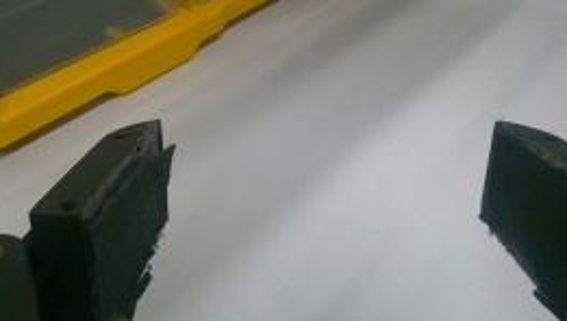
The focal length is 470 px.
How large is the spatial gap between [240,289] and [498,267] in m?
0.11

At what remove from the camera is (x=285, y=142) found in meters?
0.25

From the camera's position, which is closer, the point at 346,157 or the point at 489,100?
the point at 346,157

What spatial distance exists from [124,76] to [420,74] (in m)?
0.18

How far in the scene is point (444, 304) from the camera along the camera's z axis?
0.642 ft

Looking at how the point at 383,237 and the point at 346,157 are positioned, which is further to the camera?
the point at 346,157

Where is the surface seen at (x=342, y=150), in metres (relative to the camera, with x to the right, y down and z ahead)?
(0.031, -0.005, 0.247)

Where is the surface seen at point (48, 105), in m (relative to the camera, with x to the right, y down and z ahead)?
(-0.115, -0.027, 0.230)

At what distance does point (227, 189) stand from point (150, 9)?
4.51 inches

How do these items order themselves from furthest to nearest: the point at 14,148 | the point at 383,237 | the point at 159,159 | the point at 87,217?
the point at 14,148 > the point at 383,237 > the point at 159,159 > the point at 87,217

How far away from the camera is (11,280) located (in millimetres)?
56

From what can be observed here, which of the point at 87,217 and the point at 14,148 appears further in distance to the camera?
the point at 14,148

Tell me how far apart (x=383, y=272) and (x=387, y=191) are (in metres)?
0.04

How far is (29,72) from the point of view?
8.87 inches

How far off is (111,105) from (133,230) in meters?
0.20

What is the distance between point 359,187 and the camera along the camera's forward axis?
0.23 meters

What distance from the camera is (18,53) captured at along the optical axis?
21.5 centimetres

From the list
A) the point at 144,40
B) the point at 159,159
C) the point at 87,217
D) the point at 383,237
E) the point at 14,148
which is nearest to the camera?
the point at 87,217

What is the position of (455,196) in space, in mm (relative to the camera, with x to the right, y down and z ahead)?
(84, 17, 231)

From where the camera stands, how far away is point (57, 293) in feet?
0.22

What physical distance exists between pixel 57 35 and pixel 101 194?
0.19 meters

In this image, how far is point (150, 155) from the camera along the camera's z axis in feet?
0.27

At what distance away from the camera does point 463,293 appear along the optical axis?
19.9 centimetres
